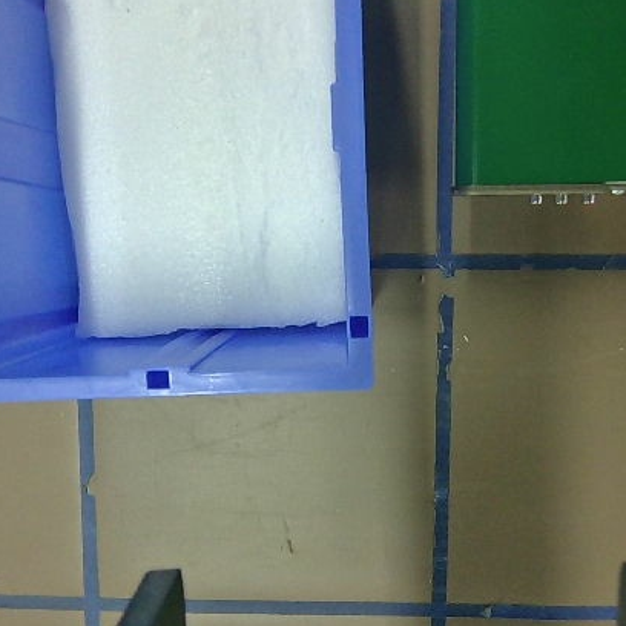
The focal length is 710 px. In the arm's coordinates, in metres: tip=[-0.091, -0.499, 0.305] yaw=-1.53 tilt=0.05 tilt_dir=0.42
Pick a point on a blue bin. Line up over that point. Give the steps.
Blue bin: pixel (6, 272)
Where the gripper would land: (371, 381)
Offset right in the image ≈ -0.187 m
Offset up in the image ≈ 0.075 m
Image right, in the arm's axes = (cos(yaw), sin(yaw)) = (cos(-1.53), sin(-1.53)) = (0.041, -0.999)
Image up, in the arm's axes = (-sin(yaw), cos(yaw)) = (0.999, 0.041)
Move = offset right × image right + offset up × image up = -0.187 × (0.041, -0.999) + 0.075 × (0.999, 0.041) = (0.067, 0.190) m
New position = tip + move = (-0.091, -0.499) + (0.067, 0.190) = (-0.024, -0.309) m
Distance to move = √(0.067² + 0.190²) = 0.201 m
Lined up before moving (within 0.02 m)? 0.201 ≥ 0.02, so no
